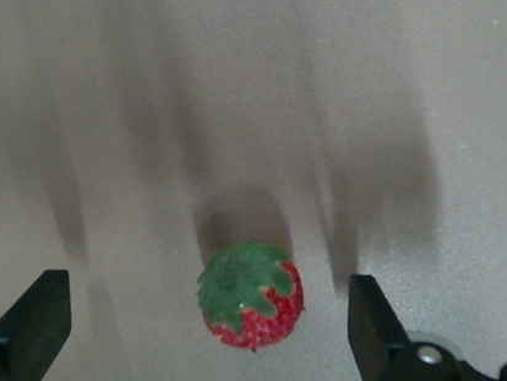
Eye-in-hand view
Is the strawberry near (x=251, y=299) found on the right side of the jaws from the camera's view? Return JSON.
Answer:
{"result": true}
